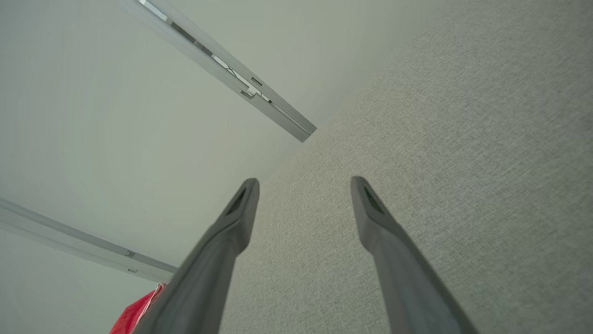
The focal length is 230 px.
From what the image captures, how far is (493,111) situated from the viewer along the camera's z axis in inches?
7.19

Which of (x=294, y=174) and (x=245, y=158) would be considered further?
(x=245, y=158)

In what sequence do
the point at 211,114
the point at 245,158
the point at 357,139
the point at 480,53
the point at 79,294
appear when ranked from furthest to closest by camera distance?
the point at 79,294 > the point at 245,158 > the point at 211,114 > the point at 357,139 > the point at 480,53

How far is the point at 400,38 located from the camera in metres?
0.626

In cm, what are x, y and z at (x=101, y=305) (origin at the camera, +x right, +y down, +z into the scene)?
(-85.5, 61.7, 96.0)

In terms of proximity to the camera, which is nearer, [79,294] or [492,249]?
[492,249]

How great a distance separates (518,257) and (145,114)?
34.51 inches

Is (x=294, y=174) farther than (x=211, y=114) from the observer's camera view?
No

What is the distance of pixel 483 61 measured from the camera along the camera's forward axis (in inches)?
8.55

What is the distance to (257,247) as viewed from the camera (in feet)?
1.166

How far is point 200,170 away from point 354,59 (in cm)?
64.4

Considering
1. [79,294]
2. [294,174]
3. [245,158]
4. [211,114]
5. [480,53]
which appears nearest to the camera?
[480,53]

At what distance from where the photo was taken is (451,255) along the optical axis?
155mm

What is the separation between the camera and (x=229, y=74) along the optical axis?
2.190 feet

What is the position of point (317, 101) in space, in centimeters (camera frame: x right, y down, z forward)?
(6.7, -20.1, 72.3)

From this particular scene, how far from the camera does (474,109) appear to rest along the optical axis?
0.197m

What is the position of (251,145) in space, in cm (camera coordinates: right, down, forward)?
(-15.4, -7.0, 79.9)

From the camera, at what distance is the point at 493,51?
0.215m

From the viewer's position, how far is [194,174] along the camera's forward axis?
85.7cm

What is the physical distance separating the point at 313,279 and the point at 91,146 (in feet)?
3.025

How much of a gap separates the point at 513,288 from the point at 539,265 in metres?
0.019

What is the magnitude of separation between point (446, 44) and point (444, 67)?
48 mm

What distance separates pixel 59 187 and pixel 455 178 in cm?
125.8
